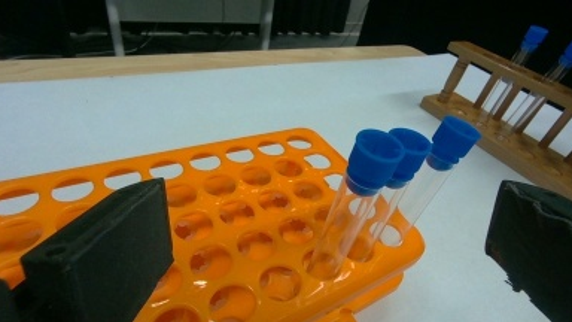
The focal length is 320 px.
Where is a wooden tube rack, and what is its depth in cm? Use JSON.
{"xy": [551, 169], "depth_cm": 33.9}
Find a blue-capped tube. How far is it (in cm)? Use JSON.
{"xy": [376, 157], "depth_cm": 10.1}
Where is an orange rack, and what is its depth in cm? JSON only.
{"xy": [237, 304], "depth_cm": 13.4}
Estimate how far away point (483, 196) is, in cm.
30.2
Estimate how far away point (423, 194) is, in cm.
15.2
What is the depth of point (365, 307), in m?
0.179
